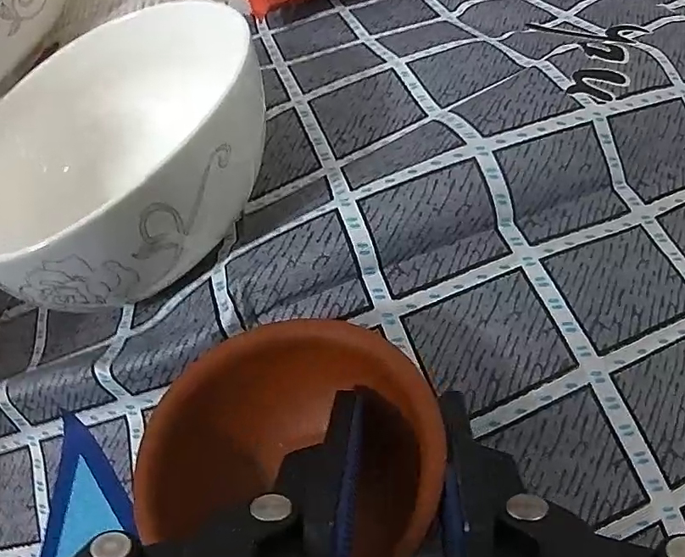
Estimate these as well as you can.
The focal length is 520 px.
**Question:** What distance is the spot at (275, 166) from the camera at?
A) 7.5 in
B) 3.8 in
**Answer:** A

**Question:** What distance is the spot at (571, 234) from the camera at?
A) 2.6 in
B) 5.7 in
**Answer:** B

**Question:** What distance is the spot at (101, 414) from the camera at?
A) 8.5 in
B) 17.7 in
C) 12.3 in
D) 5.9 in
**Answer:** D

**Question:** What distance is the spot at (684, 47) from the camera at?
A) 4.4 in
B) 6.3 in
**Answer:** B

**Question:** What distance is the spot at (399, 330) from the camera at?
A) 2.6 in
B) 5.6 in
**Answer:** B

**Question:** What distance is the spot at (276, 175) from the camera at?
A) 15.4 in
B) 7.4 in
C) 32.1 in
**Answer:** B

